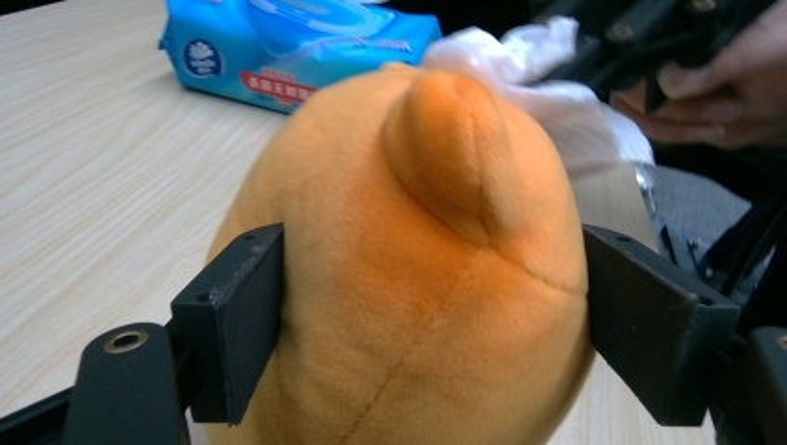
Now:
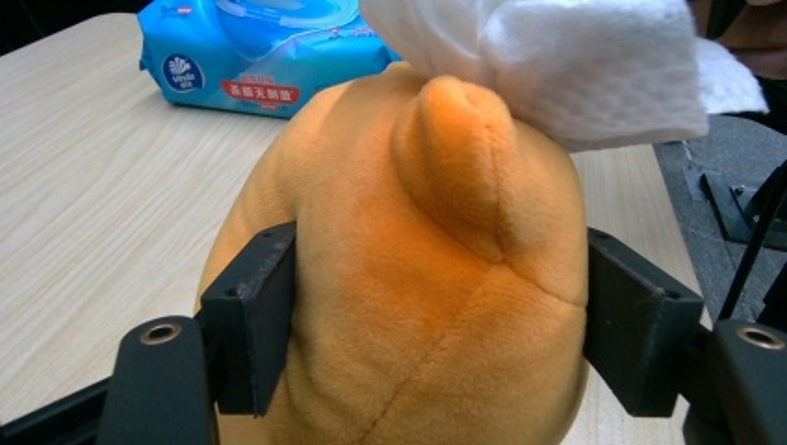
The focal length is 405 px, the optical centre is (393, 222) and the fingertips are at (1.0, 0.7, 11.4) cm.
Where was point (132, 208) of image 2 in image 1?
[140, 183]
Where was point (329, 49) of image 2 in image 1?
[354, 56]
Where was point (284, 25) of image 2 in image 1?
[313, 27]
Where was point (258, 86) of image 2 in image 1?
[278, 81]
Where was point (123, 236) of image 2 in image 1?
[130, 209]
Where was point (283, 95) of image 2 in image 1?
[300, 93]
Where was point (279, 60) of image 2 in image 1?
[304, 59]
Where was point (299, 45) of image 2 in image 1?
[326, 48]
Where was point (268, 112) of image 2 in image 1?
[281, 108]
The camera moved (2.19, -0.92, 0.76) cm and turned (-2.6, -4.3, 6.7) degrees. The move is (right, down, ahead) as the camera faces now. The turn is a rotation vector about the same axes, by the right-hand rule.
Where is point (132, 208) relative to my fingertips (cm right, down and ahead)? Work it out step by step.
Same point in image 1: (140, 183)
Lens distortion: small
Corrected for the turn = (140, 183) rotated by (2.6, 4.3, -6.7) degrees = (176, 193)
Disparity in x = 176 - 132 = 44 px
Pixels from centre = 176 - 393 = -217 px
Depth = (focal length * move right - pixels from centre * move ahead) / disparity = (405 * 2.19 - (-217) * 0.76) / 44 = (886.95 - (-164.92)) / 44 = 1051.87 / 44 = 23.9 cm
Right of the camera ≈ -15.6 cm
Down from the camera ≈ -0.9 cm
Offset = (right, down, depth) - fingertips = (-15.6, -0.9, 23.9) - (1.0, 0.7, 11.4) = (-16.6, -1.6, 12.5) cm
Is that point where the fingertips would close? no
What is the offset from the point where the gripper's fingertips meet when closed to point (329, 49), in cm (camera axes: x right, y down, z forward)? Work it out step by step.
Same point in image 1: (354, 56)
Lens distortion: small
Corrected for the turn = (354, 56) rotated by (2.6, 4.3, -6.7) degrees = (364, 39)
Disparity in x = 364 - 329 = 35 px
Pixels from centre = 364 - 393 = -29 px
Depth = (focal length * move right - pixels from centre * move ahead) / disparity = (405 * 2.19 - (-29) * 0.76) / 35 = (886.95 - (-22.04)) / 35 = 908.99 / 35 = 26.0 cm
Right of the camera ≈ -4.2 cm
Down from the camera ≈ -11.3 cm
Offset = (right, down, depth) - fingertips = (-4.2, -11.3, 26.0) - (1.0, 0.7, 11.4) = (-5.2, -12.0, 14.6) cm
Is that point where the fingertips would close? no
